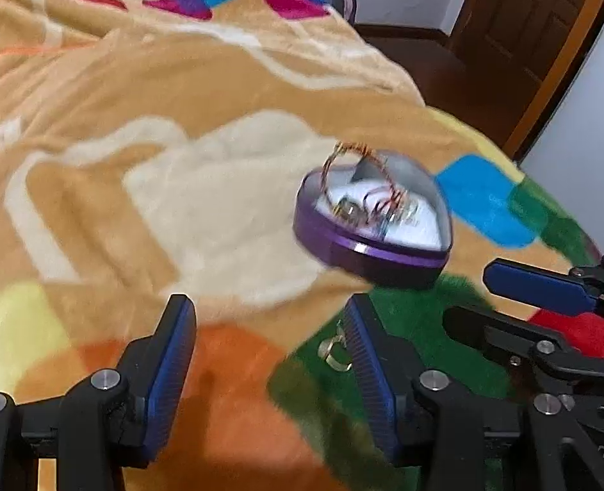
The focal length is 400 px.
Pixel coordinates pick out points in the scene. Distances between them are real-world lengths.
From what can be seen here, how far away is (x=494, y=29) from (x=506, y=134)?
2.082 ft

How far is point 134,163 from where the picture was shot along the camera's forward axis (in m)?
0.256

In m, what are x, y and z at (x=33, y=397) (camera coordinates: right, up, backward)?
(-0.109, -0.067, -0.127)

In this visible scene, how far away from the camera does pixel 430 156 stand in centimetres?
32.8

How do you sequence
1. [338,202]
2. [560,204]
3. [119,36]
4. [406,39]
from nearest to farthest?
[338,202] → [119,36] → [560,204] → [406,39]

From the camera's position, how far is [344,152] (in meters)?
0.266

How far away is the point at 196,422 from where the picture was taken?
14.8 centimetres

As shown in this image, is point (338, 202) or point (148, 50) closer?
point (338, 202)

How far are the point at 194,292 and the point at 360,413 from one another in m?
0.110

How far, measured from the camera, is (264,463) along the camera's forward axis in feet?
0.475

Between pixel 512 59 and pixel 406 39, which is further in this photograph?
pixel 406 39

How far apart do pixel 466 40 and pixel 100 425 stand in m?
2.368

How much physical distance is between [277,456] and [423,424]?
102 millimetres

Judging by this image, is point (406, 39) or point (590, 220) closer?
point (590, 220)

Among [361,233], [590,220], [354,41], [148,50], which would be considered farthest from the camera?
[590,220]

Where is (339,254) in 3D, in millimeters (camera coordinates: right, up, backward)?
(22, -6, -231)

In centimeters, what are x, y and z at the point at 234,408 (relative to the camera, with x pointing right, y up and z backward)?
(-2.9, -7.3, -16.3)

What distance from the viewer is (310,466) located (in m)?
0.154

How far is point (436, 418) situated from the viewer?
0.229 feet

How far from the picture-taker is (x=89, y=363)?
0.487ft

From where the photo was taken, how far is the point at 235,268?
0.229 metres

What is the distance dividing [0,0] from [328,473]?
61.6 centimetres

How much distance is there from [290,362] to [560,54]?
1.230m
